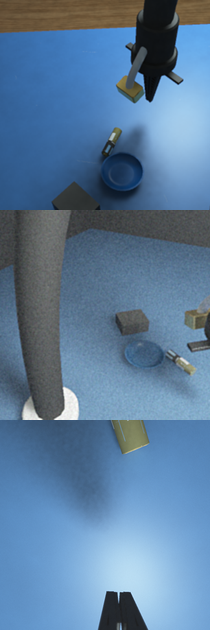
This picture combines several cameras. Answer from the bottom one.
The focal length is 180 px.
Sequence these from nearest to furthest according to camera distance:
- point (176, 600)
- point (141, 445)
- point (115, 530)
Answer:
point (141, 445) → point (115, 530) → point (176, 600)

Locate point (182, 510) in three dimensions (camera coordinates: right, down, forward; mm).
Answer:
(59, -11, 140)

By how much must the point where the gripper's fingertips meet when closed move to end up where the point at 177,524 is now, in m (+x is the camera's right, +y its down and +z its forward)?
(0.050, -0.040, 0.043)

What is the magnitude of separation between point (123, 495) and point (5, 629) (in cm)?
16.0

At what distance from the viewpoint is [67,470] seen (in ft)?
0.425

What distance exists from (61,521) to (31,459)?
0.158 feet

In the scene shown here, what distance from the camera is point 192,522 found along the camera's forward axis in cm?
14.3

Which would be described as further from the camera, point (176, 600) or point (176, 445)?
point (176, 600)

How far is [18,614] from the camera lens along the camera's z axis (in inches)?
6.42

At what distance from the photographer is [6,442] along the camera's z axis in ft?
0.404

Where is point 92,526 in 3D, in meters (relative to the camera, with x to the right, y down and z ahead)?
(-0.010, 0.001, 0.142)

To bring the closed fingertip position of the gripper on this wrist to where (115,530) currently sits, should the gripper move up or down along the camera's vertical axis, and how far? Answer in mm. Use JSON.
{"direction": "up", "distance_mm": 35}

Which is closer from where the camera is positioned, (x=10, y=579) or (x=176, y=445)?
(x=176, y=445)

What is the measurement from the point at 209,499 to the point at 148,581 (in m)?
0.081

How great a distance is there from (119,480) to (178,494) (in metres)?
0.045

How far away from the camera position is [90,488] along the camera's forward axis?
133 millimetres

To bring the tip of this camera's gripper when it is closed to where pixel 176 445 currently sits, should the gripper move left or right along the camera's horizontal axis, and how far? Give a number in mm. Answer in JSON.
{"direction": "right", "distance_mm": 42}

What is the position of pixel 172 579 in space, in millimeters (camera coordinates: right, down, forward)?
(58, 47, 157)

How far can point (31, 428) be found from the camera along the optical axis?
0.121 meters

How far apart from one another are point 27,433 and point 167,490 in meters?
0.105

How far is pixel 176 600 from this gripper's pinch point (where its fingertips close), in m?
0.089

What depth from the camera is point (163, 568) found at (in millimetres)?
154

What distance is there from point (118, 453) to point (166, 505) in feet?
0.172

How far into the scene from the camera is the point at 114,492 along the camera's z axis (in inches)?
5.31

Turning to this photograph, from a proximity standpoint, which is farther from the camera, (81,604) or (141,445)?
(81,604)

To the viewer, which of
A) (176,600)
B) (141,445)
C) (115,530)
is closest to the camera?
(141,445)

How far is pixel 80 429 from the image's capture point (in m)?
0.122
